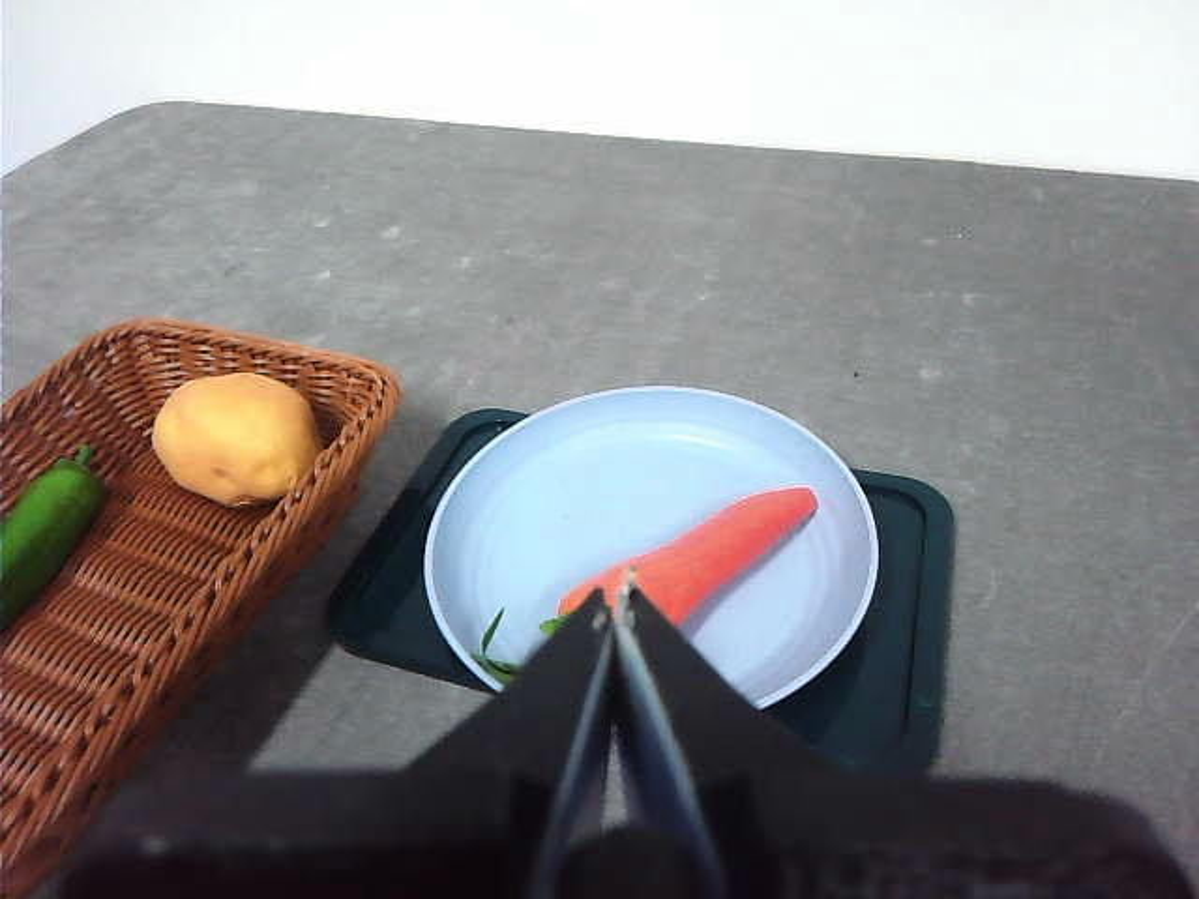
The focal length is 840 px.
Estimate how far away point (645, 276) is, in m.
0.581
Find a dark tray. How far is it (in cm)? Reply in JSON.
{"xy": [868, 712], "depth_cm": 33.0}
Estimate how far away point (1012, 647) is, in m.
0.353
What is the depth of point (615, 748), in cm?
13.1
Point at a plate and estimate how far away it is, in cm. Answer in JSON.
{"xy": [609, 472], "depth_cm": 42.5}
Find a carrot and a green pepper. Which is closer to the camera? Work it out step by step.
Carrot: at (680, 572), depth ≈ 34.2 cm
Green pepper: at (60, 504), depth ≈ 39.3 cm
Comparison: 34.2 < 39.3
Answer: carrot
